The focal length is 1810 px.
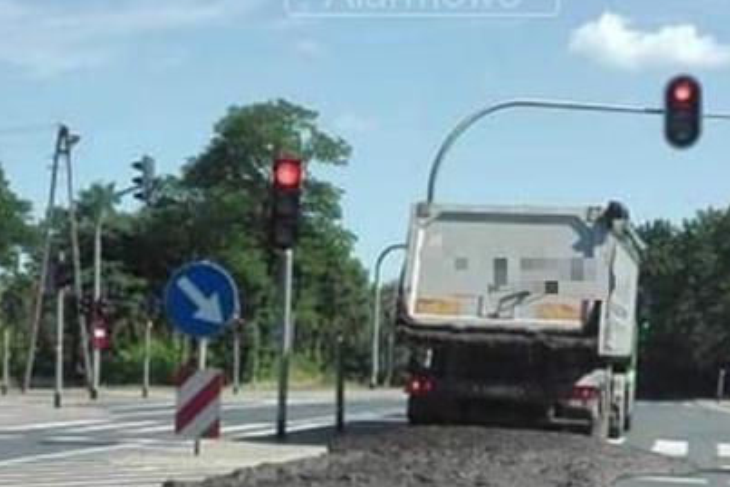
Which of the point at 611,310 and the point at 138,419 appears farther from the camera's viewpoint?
the point at 138,419

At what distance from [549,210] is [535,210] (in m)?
0.22

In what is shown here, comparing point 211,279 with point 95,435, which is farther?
point 95,435

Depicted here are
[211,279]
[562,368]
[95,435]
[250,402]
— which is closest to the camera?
[211,279]

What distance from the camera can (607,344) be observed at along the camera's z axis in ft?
87.9

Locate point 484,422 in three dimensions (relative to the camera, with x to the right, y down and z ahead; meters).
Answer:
(1.79, 2.69, 27.26)

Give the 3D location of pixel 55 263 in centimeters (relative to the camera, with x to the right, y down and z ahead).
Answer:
(-1036, 66, 6012)

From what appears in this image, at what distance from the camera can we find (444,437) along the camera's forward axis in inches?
925

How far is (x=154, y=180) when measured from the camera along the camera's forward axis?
50210 mm

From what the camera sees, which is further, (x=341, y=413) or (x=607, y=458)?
(x=341, y=413)

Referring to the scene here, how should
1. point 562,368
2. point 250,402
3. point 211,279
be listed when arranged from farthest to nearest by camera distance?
1. point 250,402
2. point 562,368
3. point 211,279

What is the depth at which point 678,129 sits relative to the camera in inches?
1089

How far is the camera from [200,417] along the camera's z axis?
68.8ft

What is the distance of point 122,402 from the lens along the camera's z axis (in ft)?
168

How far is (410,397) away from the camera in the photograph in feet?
90.2

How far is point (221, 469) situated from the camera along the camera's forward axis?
21.2 meters

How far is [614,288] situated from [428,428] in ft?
13.1

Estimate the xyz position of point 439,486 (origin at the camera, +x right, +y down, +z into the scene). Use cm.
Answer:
(67, 218, 1630)

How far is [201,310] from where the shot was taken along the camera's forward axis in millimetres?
20253

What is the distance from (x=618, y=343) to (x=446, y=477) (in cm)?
1137

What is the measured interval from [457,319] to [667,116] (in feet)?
15.0

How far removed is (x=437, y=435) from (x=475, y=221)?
465cm

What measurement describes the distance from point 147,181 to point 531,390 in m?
23.7
